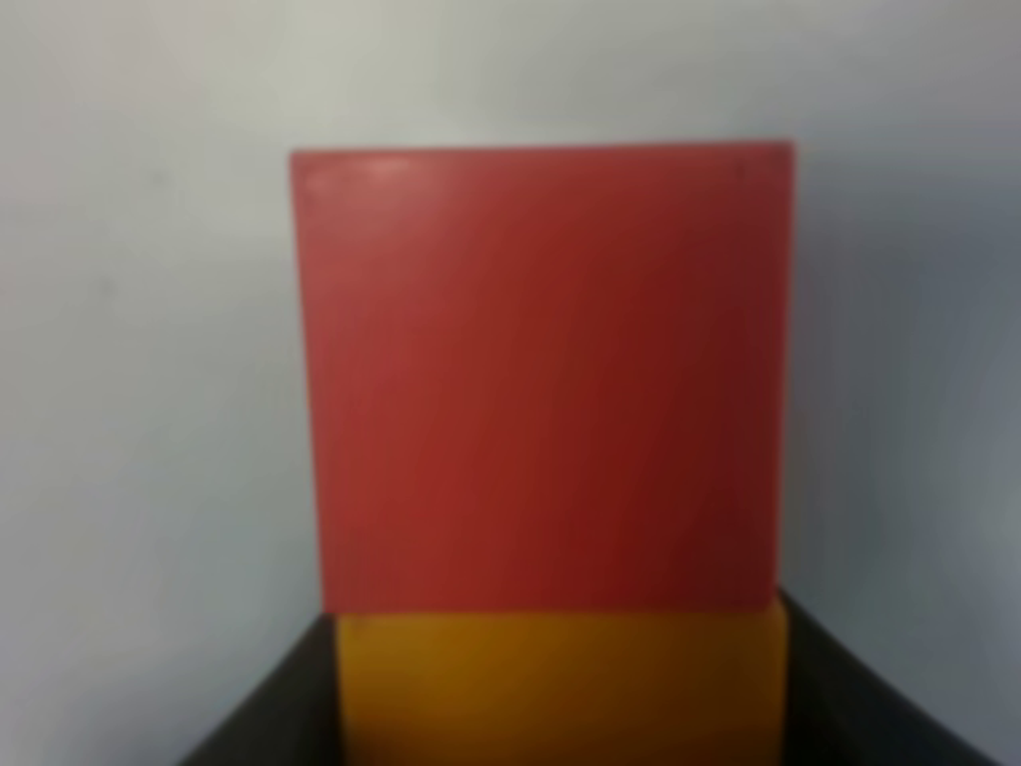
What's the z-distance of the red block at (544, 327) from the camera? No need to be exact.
84 mm
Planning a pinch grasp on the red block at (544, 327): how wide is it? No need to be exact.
42 mm
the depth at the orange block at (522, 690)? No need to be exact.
91 mm
